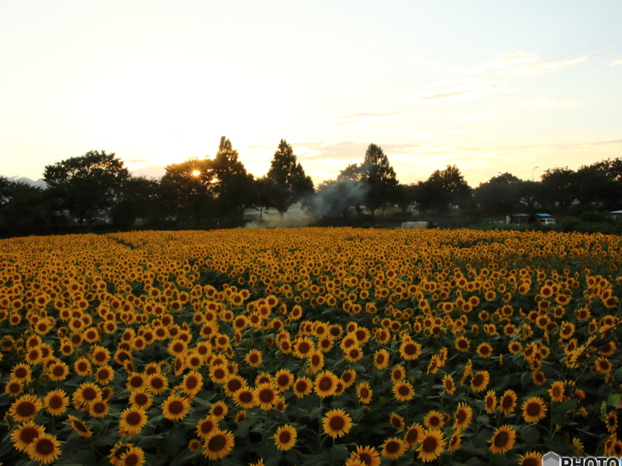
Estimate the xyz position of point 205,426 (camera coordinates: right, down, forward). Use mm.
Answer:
(-596, 1091, 2693)

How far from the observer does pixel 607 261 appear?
801 centimetres

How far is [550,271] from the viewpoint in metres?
7.23

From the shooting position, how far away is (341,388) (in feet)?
10.4

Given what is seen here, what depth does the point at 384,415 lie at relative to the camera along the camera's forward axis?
10.9ft

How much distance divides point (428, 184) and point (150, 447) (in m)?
76.9

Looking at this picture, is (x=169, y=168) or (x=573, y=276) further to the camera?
(x=169, y=168)

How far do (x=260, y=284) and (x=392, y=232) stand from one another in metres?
11.3

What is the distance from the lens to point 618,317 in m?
4.29

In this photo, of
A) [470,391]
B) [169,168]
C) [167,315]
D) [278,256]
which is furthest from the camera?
[169,168]

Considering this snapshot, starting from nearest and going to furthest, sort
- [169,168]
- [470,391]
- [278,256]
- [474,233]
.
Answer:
[470,391]
[278,256]
[474,233]
[169,168]

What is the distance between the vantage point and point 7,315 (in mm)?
5397

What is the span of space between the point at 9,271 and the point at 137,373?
269 inches

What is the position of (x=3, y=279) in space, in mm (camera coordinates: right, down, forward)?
(-4872, 739, 7511)

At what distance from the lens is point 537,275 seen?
676cm

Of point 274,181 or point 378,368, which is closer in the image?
point 378,368

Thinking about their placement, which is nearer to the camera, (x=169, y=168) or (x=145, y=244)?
(x=145, y=244)

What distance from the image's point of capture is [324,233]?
20.2 metres

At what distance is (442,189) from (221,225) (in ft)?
130

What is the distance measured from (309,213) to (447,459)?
62799mm

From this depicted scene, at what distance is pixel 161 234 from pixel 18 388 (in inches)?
884

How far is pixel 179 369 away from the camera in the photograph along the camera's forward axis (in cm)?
344

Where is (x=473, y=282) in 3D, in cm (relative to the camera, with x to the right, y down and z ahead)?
(209, 64, 625)
